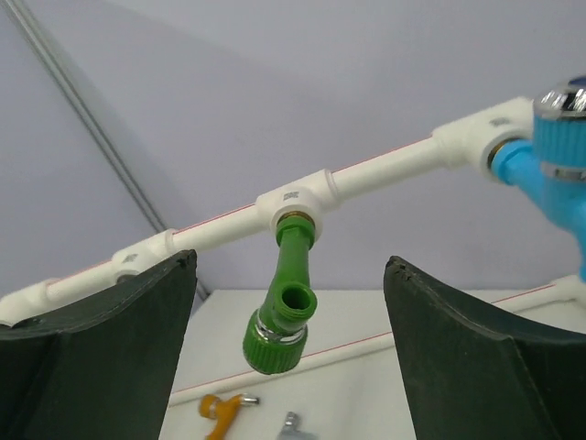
* **spatial distance the green faucet seen at <285, 302> to the surface at <174, 52> (cm):** 61
* **the surface at <174, 52> camera distance (cm):** 65
* **line length the surface at <300, 77> to the surface at <395, 20> (cm):** 16
* **viewer distance to the green faucet seen at <285, 302> (cm):** 19
* **camera-to-surface at <300, 77> distance (cm):** 57
